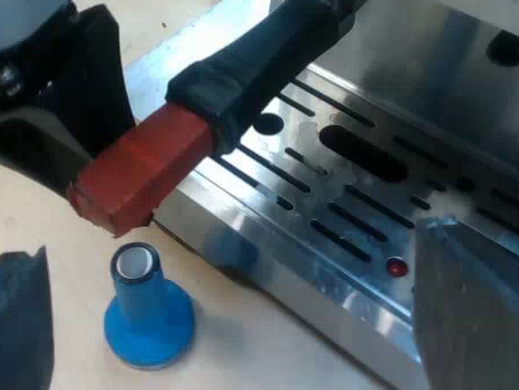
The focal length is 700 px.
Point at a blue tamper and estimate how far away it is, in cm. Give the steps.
Location: (146, 310)
Endpoints: (108, 305), (193, 305)
Span in pixels = 193 - 108 = 85 px
True span: about 4.7 cm
Distance = focal length * true span / span in pixels = 700 * 4.7 / 85 = 38.7 cm
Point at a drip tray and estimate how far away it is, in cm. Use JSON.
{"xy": [354, 184], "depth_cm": 38.5}
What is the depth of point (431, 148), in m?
0.400
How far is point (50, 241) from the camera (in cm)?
43.7
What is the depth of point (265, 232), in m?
0.370
